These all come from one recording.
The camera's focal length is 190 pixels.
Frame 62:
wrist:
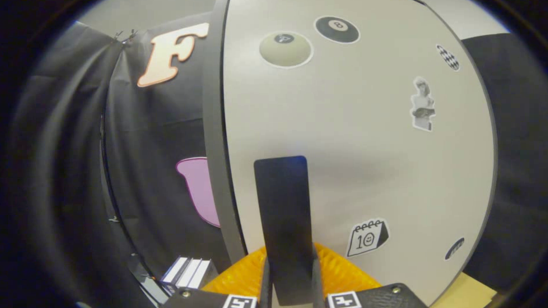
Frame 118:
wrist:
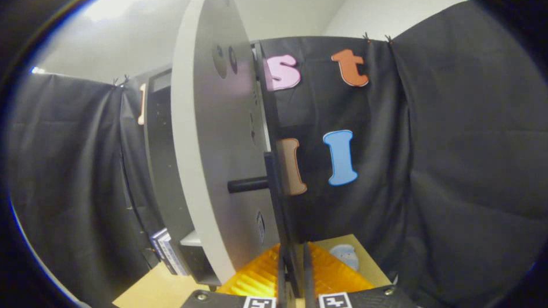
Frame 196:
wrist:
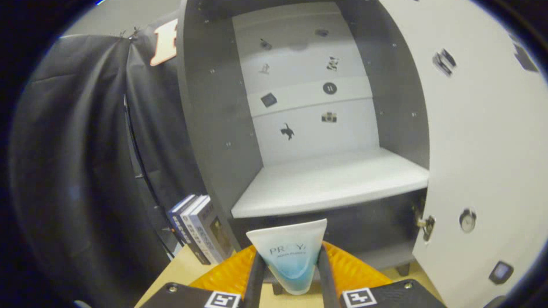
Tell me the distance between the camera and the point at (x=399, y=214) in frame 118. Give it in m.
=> 0.895 m.
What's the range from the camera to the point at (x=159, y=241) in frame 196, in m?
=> 0.780 m.
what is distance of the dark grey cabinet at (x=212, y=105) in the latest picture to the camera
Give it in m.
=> 0.315 m.
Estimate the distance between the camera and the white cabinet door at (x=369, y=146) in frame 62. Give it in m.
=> 0.138 m.
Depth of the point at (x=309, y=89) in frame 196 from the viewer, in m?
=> 0.496 m.
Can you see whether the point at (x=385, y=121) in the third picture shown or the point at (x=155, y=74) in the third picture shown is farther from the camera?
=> The point at (x=155, y=74) in the third picture shown.
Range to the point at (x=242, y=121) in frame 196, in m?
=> 0.453 m.
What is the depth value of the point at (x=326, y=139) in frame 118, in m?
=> 0.896 m.
